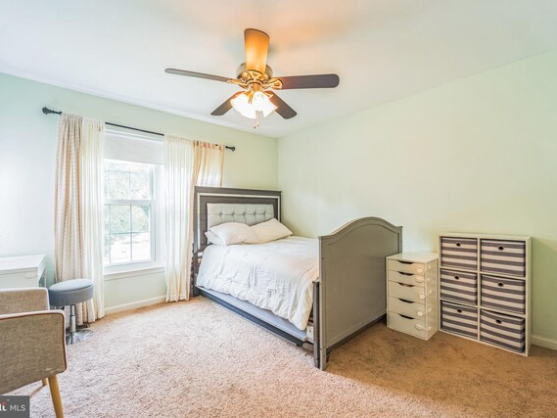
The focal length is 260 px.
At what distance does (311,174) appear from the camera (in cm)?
410

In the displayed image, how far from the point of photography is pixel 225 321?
110 inches

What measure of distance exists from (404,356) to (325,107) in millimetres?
2759

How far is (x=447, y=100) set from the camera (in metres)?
2.74

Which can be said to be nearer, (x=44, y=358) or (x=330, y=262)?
(x=44, y=358)

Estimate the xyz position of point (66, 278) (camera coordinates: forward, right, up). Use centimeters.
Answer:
(263, -213, -70)

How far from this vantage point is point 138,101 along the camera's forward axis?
3126mm

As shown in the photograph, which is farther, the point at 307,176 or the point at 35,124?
the point at 307,176

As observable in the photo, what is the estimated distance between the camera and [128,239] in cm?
325

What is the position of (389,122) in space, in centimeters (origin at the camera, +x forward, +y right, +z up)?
(319, 132, 103)

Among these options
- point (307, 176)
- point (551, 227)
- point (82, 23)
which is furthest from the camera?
point (307, 176)

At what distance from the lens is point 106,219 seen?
10.1ft

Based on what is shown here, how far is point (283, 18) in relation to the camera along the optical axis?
5.80 feet

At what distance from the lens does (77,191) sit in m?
2.72

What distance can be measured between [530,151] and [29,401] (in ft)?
13.5

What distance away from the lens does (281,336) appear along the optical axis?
91.5 inches

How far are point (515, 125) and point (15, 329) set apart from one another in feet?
12.3

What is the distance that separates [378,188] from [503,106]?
4.48 ft

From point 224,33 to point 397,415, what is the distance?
2730 millimetres

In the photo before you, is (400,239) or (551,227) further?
(400,239)

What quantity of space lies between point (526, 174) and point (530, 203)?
247mm

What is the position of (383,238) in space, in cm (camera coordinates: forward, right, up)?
(270, 106, -30)

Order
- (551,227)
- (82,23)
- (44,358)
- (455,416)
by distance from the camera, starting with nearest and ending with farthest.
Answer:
(44,358)
(455,416)
(82,23)
(551,227)
